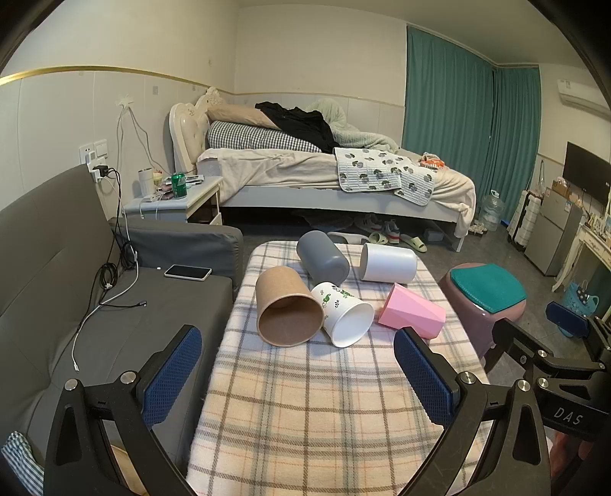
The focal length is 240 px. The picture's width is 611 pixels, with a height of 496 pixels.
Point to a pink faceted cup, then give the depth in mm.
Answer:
(412, 311), 303 mm

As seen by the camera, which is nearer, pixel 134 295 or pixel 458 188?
pixel 134 295

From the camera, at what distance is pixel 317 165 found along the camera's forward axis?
134.8cm

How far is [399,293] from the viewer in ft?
1.035

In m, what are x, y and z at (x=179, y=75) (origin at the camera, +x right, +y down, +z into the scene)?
(-0.810, -1.290, 1.091)

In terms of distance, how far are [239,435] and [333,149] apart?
153.9 cm

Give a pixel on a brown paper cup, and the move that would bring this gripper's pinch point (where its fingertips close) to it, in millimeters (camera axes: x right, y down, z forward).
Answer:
[286, 311], offset (-14, 44, 235)

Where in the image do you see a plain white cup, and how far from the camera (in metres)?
[388, 263], 0.403 metres

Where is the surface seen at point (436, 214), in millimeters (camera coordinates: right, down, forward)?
(988, -330, 1426)

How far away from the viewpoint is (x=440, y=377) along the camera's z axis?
0.215ft

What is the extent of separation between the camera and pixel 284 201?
1432mm

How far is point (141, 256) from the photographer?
0.763 m

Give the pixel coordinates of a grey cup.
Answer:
(323, 258)

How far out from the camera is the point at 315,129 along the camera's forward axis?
4.792 feet

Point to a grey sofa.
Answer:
[76,313]

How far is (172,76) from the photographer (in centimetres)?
102.5

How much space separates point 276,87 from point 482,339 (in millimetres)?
2944

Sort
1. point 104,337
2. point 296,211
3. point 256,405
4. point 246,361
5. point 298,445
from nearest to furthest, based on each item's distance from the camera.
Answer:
1. point 298,445
2. point 256,405
3. point 246,361
4. point 104,337
5. point 296,211

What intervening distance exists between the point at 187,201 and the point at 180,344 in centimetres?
98.5

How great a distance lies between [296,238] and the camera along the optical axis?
65.23 inches

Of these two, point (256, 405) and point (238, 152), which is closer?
point (256, 405)

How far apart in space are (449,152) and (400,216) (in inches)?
74.21

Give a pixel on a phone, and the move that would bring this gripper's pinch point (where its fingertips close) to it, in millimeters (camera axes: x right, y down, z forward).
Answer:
(188,272), offset (-374, 3, 628)
